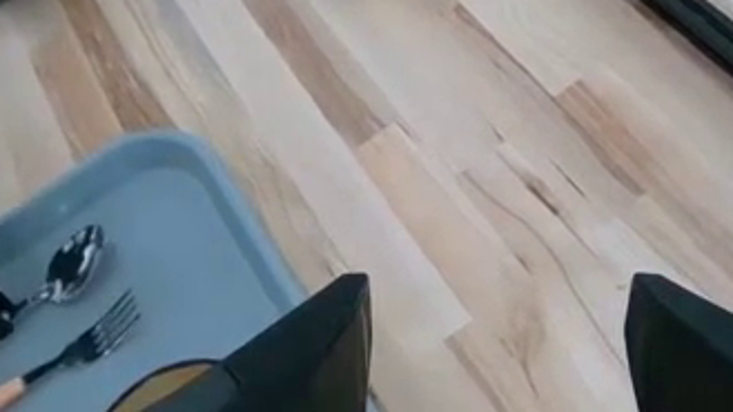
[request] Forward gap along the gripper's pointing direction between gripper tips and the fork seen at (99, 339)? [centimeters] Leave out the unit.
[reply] 31.1
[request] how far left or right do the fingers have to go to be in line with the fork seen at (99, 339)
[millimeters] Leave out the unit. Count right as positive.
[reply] -230
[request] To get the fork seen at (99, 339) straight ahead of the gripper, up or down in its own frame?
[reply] down
